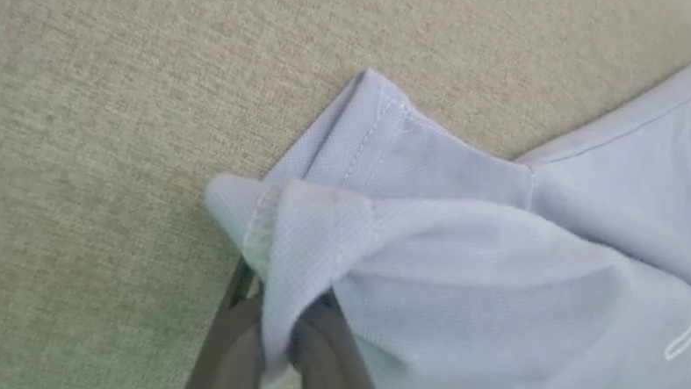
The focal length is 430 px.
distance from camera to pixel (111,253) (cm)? Approximately 9.7 cm.
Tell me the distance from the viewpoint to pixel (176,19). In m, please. Approximately 0.112 m.
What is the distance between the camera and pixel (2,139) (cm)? Approximately 8.6 cm.
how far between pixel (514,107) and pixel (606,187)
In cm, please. Approximately 5.9 cm.
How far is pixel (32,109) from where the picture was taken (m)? Approximately 0.090 m.
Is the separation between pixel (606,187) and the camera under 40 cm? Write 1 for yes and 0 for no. 1
